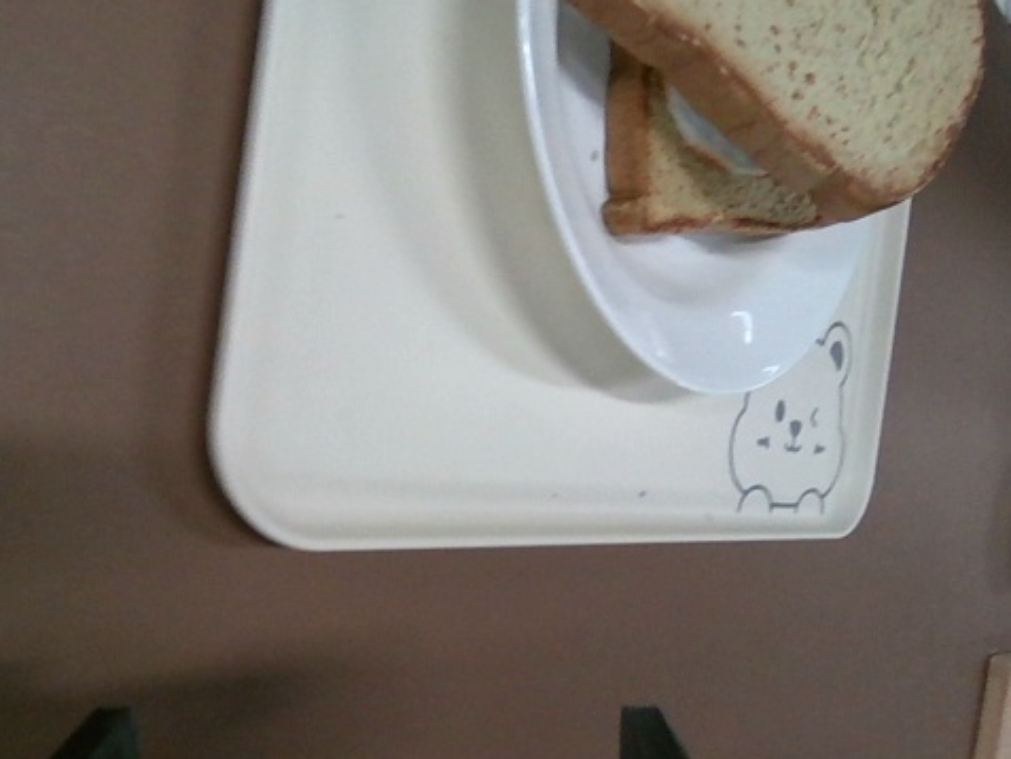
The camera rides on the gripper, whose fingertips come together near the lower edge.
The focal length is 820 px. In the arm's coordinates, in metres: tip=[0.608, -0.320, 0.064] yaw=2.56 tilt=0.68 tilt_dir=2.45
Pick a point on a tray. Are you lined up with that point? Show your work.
Tray: at (384, 321)
Where the gripper would land if lowered vertically: (233, 622)
Gap right in the picture ≈ 0.053 m
Gap up in the picture ≈ 0.076 m
Picture right, in the arm's axes = (cos(yaw), sin(yaw)) = (cos(2.56), sin(2.56)) = (-0.836, 0.549)
Picture up, in the arm's axes = (-sin(yaw), cos(yaw)) = (-0.549, -0.836)
Move = gap right × picture right + gap up × picture up = 0.053 × (-0.836, 0.549) + 0.076 × (-0.549, -0.836) = (-0.086, -0.034) m
Goal = tip + move = (0.608, -0.320) + (-0.086, -0.034) = (0.522, -0.354) m
Distance to move = √((-0.086)² + (-0.034)²) = 0.092 m
Lined up (within 0.02 m)? 0.092 ≥ 0.02, so no
